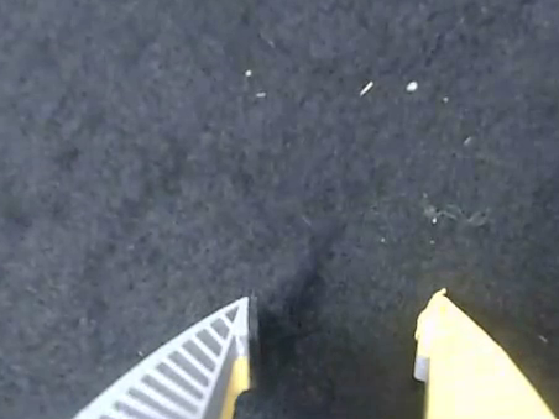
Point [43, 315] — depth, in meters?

Somewhere near 0.132 m.

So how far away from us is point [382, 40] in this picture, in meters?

It's roughly 0.119 m from the lens.

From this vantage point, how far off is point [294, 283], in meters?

I'd estimate 0.126 m.

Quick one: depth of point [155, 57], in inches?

I'd estimate 4.9 in.

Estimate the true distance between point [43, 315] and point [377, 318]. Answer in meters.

Around 0.078 m.

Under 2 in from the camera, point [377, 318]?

No

